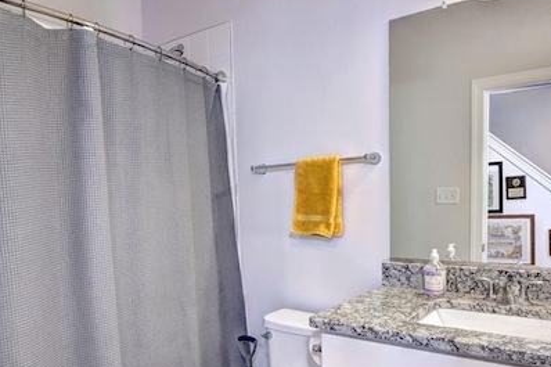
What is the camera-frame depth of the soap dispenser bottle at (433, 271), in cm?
146.6
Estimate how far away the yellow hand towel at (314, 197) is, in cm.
175.8
